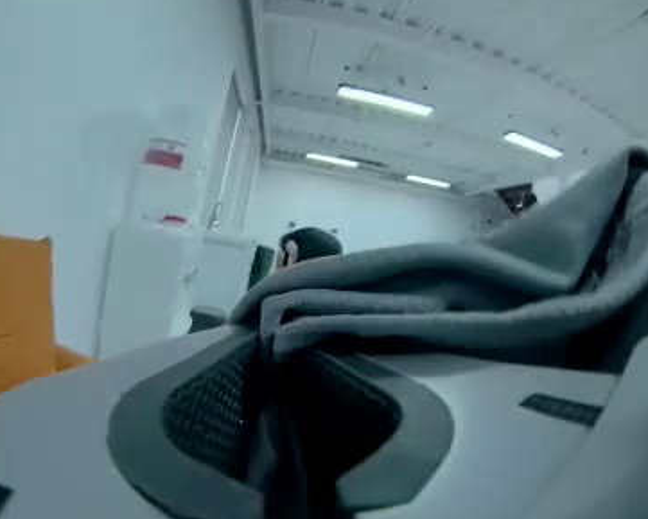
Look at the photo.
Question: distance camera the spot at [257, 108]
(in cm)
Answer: 354.8

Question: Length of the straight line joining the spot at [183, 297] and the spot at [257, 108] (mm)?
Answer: 3581

